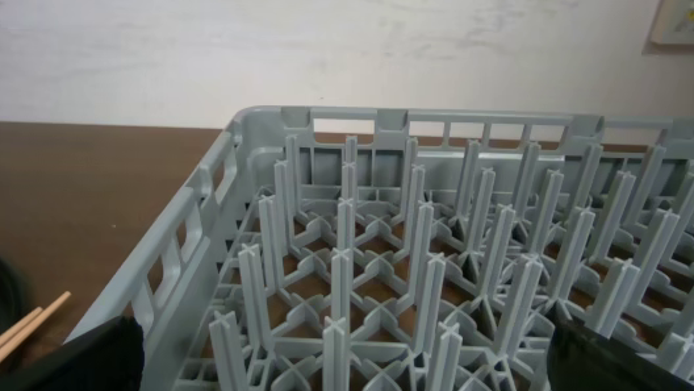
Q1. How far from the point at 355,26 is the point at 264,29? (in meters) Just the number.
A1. 0.122

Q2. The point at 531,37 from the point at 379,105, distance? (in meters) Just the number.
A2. 0.216

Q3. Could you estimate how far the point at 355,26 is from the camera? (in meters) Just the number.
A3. 0.553

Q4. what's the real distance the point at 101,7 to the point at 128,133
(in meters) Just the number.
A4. 0.173

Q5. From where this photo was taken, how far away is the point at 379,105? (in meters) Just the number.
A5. 0.606

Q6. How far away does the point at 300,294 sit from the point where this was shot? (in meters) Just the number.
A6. 0.331

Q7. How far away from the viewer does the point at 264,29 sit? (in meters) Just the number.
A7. 0.563

